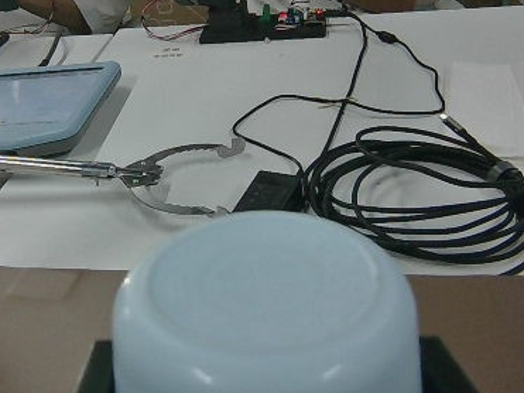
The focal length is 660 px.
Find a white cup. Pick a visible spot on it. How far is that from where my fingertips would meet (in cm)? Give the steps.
Where the fingertips would meet: at (264, 369), depth ≈ 16.0 cm
White cup: at (267, 355), depth ≈ 10.6 cm
Forward = object depth - fingertip depth = 10.6 - 16.0 = -5.4 cm
Right of the fingertips ≈ -0.3 cm
Down from the fingertips ≈ -2.2 cm
Straight-line distance = sqrt(forward^2 + right^2 + down^2) = sqrt((-5.4)^2 + (-0.3)^2 + (-2.2)^2) = 5.8 cm
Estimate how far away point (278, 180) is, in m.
0.638
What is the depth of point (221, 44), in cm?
103.1
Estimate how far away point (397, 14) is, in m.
1.050
